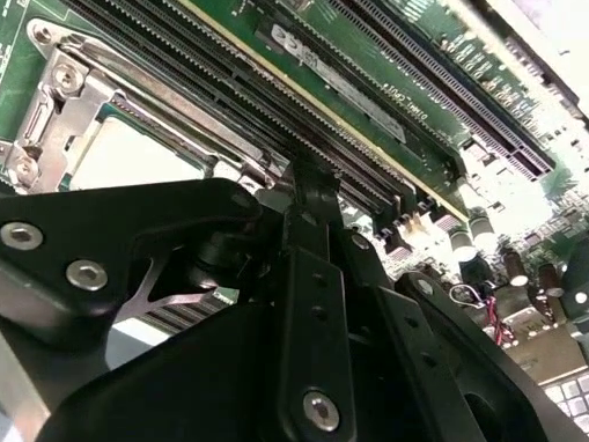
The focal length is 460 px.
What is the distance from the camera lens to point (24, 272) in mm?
65

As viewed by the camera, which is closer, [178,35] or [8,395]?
[8,395]

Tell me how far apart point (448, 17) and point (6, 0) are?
0.128 metres

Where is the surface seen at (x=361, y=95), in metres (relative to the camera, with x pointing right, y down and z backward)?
(0.019, -0.035, -0.129)

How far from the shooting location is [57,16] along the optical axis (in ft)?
0.434

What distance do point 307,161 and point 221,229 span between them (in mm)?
59

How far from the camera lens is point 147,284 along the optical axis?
9.7cm

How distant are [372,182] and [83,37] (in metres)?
0.103

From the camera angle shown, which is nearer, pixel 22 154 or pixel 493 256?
pixel 22 154

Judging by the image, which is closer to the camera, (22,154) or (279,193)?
(279,193)

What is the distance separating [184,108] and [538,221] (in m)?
0.133

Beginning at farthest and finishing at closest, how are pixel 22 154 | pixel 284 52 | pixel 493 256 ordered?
pixel 493 256
pixel 22 154
pixel 284 52

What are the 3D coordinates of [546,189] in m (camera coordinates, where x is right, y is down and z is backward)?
(0.087, -0.011, -0.162)

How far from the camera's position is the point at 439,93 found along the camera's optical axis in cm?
13.0

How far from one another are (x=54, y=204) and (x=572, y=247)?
7.04 inches

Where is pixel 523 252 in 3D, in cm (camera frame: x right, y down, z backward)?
(8.9, 1.2, -18.3)

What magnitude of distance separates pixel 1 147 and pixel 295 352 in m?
0.156

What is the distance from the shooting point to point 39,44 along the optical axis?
136 mm

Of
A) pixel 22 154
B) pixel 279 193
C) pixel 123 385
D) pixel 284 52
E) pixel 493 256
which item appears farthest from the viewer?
pixel 493 256

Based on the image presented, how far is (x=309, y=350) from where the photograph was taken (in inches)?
2.89

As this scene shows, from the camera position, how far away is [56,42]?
135 mm

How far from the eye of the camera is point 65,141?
0.505 ft

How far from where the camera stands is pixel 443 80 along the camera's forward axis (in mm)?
126
